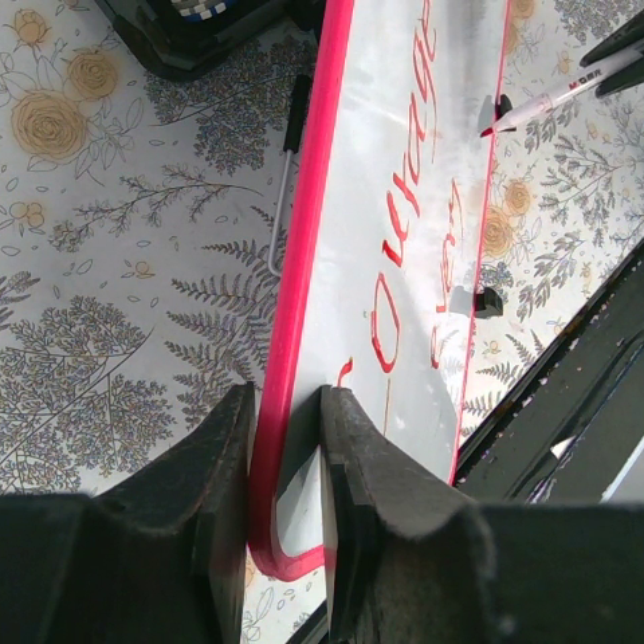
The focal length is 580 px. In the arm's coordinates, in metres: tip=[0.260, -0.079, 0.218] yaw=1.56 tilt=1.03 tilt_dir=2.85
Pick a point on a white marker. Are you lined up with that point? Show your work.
White marker: at (589, 77)
Where the gripper would land if it went straight down: (293, 400)
Gap right in the image ≈ 0.173 m
Gap up in the image ≈ 0.151 m
Image right, in the arm's axes = (cos(yaw), sin(yaw)) = (cos(1.56), sin(1.56)) = (0.011, 1.000)
Image up, in the arm's axes = (-sin(yaw), cos(yaw)) = (-1.000, 0.011)
Move = gap right × image right + gap up × image up = 0.173 × (0.011, 1.000) + 0.151 × (-1.000, 0.011) = (-0.149, 0.175) m
Target = tip + move = (0.260, -0.079) + (-0.149, 0.175) = (0.111, 0.096) m
Distance to move = √((-0.149)² + 0.175²) = 0.230 m
Lined up (within 0.02 m)? 0.230 ≥ 0.02, so no
